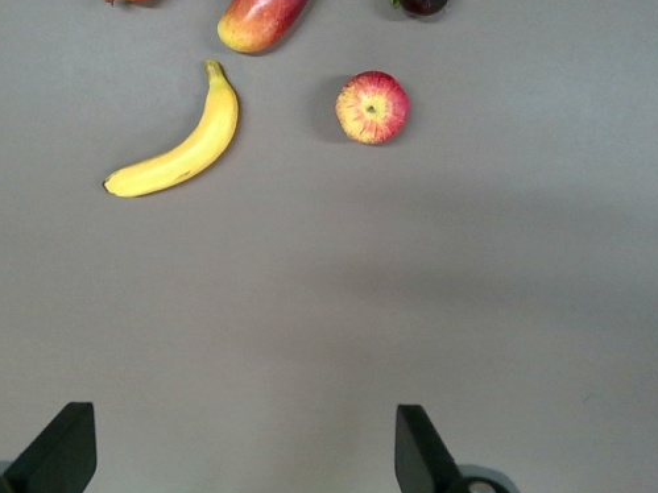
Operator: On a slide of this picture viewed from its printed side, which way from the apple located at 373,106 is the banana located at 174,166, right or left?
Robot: Left.
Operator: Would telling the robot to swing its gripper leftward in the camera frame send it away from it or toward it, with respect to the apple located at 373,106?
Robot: Away from it.
